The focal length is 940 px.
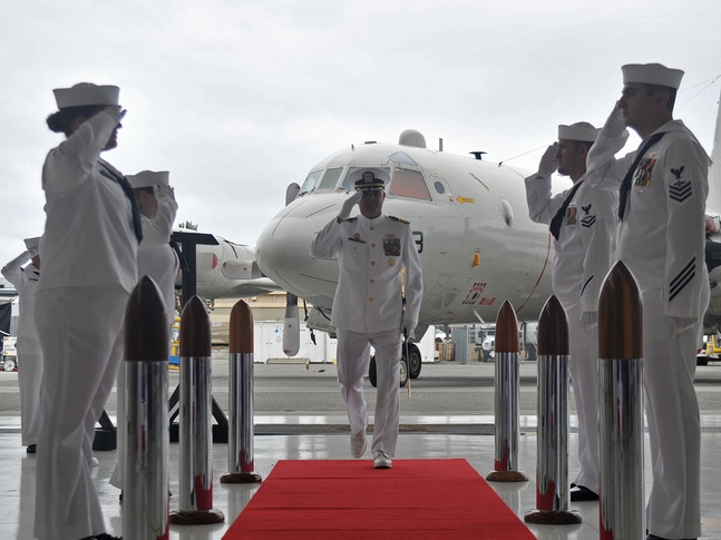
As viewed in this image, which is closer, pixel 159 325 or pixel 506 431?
pixel 159 325

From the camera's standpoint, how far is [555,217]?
5555mm

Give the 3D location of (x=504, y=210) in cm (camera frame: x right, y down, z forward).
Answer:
(232, -95, 1521)

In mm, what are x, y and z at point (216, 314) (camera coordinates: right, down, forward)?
(-9365, 2911, 61255)

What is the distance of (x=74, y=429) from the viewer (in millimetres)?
3463

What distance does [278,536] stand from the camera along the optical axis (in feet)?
12.7

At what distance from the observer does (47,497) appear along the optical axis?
11.3 ft

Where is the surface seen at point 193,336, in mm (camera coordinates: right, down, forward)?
(-818, 328, 4598)

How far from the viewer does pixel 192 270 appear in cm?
751

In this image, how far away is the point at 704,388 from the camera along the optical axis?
1810 cm

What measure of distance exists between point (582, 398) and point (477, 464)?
143 centimetres

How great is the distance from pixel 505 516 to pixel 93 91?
2.59 metres

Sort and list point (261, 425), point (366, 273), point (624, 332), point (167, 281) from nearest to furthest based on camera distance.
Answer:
point (624, 332) → point (167, 281) → point (366, 273) → point (261, 425)

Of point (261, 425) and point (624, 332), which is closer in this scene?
point (624, 332)

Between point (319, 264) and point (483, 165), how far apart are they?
4.57 meters

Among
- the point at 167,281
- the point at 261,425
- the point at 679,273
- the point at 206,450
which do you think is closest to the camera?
the point at 679,273

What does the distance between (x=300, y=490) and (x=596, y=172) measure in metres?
2.33

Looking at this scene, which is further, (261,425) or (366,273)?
(261,425)

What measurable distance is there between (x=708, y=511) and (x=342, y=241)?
10.1 ft

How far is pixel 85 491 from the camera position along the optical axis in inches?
138

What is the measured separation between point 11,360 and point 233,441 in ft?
112

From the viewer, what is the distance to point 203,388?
4737mm

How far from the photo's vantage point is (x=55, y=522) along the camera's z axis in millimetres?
3443
